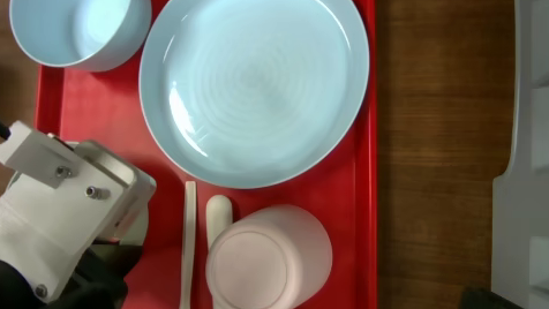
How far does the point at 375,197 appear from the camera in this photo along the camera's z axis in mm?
263

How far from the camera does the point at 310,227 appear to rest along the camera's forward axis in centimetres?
25.3

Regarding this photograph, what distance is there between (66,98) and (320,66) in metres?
0.24

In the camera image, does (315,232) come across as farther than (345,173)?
No

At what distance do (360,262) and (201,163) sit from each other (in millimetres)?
146

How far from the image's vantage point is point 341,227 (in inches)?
10.97

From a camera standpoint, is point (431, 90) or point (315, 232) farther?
point (431, 90)

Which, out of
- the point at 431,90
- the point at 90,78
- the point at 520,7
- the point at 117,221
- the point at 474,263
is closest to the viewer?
the point at 117,221

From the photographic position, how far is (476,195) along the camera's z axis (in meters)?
0.26

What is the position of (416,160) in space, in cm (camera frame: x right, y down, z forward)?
(10.6, 0.5, 27.4)

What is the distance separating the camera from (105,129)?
1.122 feet

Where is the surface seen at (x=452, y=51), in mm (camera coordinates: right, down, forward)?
(134, -77, 278)

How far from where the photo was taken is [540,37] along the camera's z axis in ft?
0.68

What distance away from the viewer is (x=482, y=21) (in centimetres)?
27.6

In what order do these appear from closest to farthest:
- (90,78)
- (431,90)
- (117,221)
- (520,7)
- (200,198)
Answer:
(117,221), (520,7), (431,90), (200,198), (90,78)

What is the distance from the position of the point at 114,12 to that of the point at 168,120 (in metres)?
0.12

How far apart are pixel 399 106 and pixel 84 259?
23.5cm

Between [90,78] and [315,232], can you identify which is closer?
[315,232]

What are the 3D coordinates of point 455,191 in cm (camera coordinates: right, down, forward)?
(13.0, 2.7, 26.5)

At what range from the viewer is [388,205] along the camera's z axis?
0.901 ft

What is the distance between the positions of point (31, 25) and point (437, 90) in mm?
341

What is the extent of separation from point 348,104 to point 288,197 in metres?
0.09

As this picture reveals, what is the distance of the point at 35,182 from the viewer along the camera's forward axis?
0.638ft
